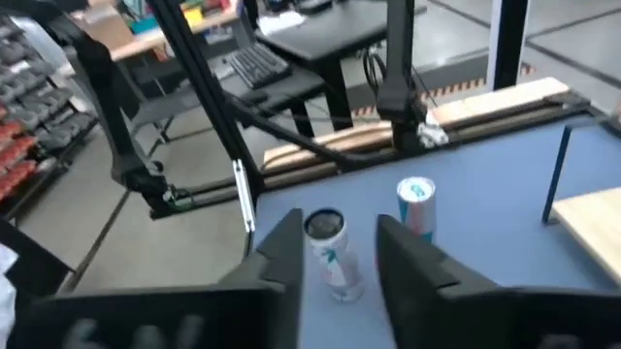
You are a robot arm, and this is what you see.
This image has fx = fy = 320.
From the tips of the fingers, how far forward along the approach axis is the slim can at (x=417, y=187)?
31.7 centimeters
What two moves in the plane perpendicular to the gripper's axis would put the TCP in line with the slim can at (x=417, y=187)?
13.6 centimeters right and 11.6 centimeters down
